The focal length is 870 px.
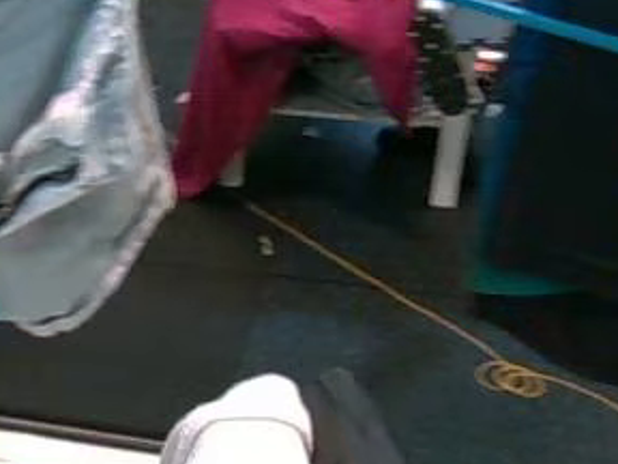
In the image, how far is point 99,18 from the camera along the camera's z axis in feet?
1.91

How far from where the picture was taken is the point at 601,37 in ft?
1.57

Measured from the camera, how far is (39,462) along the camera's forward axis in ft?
3.68

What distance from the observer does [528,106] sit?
20.24 inches

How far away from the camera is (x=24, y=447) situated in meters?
1.14

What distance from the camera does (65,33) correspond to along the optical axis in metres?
0.59

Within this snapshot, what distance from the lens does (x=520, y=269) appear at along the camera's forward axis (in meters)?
0.55

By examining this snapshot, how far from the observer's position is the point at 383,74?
149.4 cm

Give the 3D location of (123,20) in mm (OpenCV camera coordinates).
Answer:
(-120, -135, 562)

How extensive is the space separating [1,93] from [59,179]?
8.0 centimetres

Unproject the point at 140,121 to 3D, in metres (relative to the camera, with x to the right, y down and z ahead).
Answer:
(-0.113, -0.073, 0.581)

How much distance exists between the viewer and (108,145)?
0.54 meters

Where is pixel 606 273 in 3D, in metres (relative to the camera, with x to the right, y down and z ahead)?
(0.173, 0.026, 0.540)
